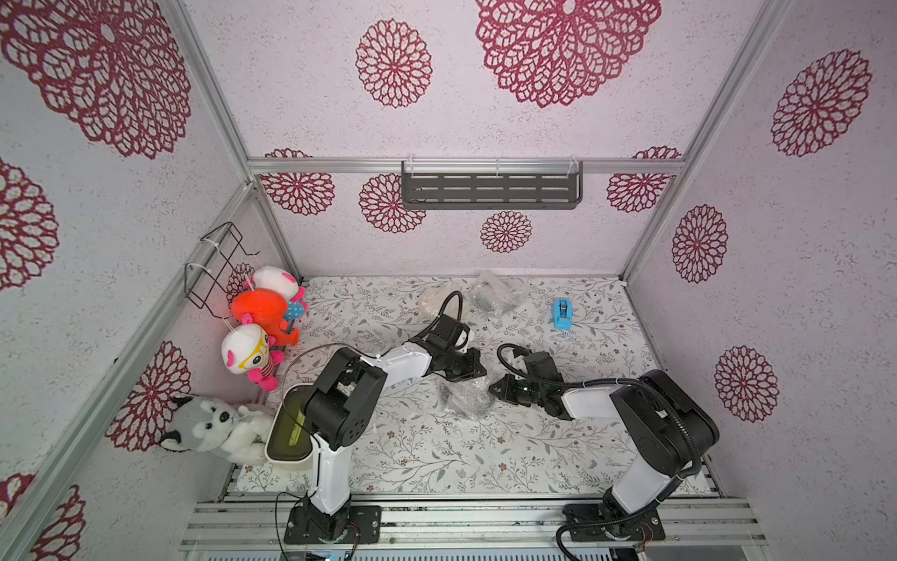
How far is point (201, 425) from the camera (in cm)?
70.1
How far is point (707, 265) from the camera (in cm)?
91.3
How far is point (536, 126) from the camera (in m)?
0.888
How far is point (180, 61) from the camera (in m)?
0.733
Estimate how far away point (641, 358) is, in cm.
103.4
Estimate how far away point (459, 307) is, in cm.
90.1
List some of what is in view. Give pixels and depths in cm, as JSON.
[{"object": "blue tape dispenser", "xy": [563, 309], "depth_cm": 109.8}, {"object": "white plush doll yellow glasses", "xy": [245, 349], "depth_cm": 81.6}, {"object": "white pink plush toy", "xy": [279, 280], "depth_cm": 96.3}, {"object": "grey husky plush toy", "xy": [240, 435], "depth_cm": 77.9}, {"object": "red orange plush toy", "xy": [263, 307], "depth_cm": 90.4}]
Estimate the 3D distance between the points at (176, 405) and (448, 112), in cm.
89.9
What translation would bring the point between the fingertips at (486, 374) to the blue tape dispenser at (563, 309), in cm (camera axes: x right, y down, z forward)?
26.1, -17.6, 16.5
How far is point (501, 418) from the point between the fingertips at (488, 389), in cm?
8.2
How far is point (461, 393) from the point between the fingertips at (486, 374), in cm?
8.8
